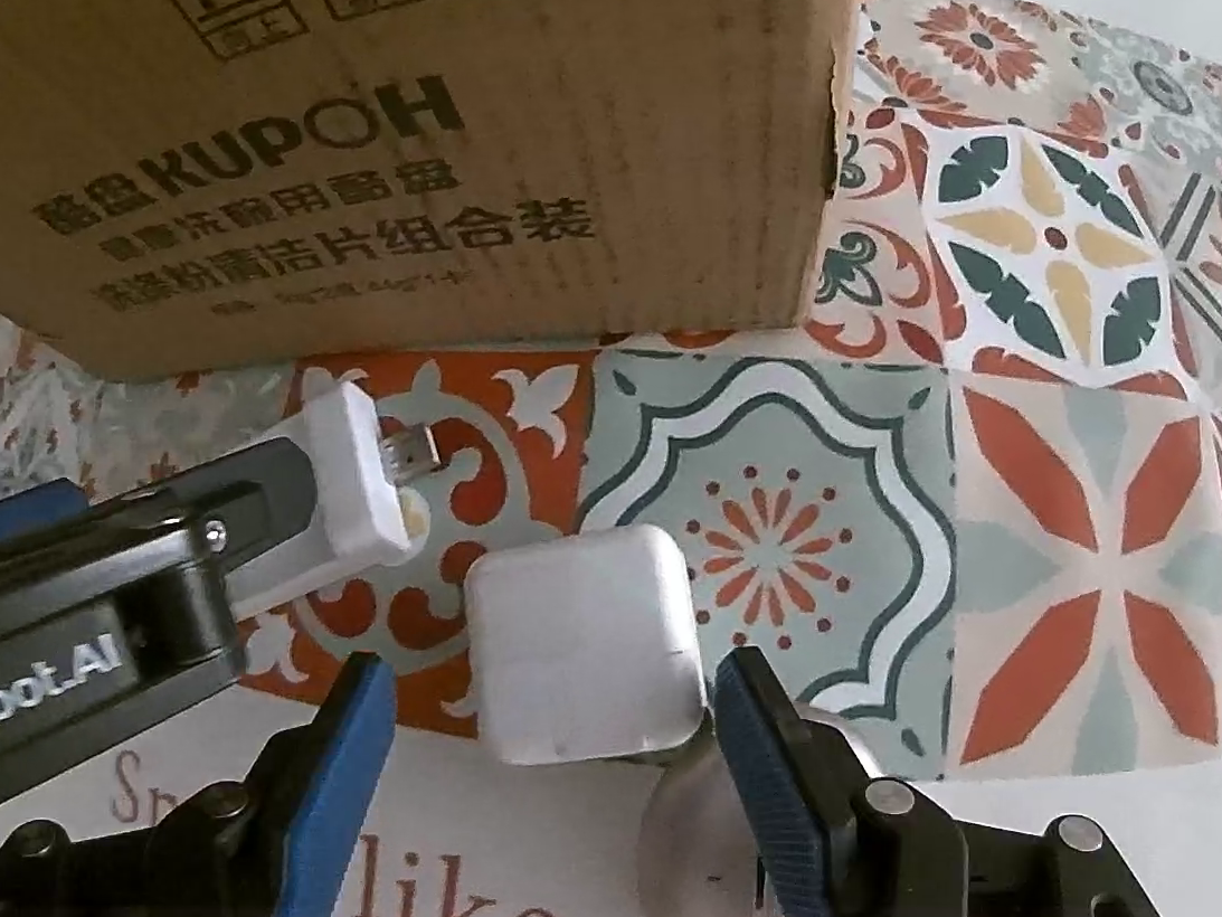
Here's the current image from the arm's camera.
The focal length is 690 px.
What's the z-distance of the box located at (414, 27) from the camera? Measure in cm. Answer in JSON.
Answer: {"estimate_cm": 8.0}
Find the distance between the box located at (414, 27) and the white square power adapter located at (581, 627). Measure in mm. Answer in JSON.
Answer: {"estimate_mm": 106}
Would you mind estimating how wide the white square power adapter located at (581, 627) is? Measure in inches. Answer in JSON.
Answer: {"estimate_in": 1.7}
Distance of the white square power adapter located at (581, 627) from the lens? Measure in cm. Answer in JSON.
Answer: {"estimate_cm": 12.8}
